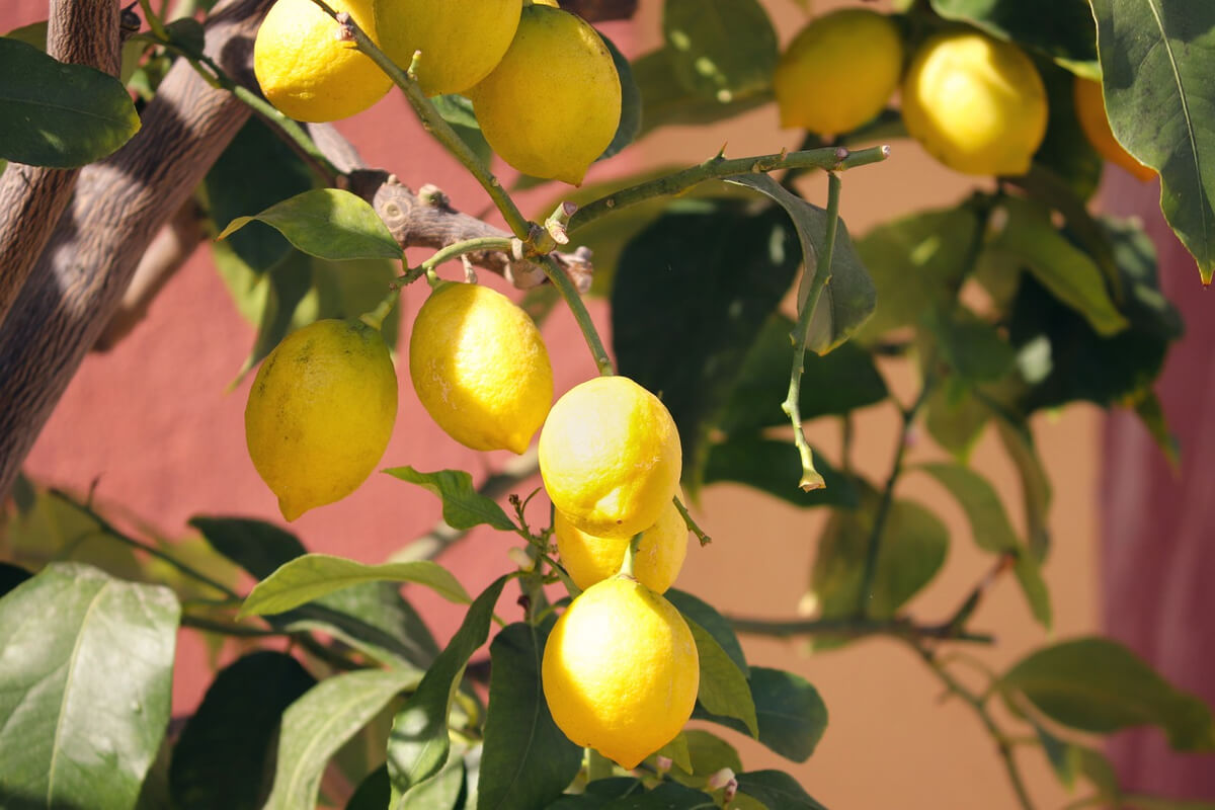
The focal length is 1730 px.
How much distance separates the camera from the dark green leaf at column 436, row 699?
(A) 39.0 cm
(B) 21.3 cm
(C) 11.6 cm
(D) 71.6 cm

D

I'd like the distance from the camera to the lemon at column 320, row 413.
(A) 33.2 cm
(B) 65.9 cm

B

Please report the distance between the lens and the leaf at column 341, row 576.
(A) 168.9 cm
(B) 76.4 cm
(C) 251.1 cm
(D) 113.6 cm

B

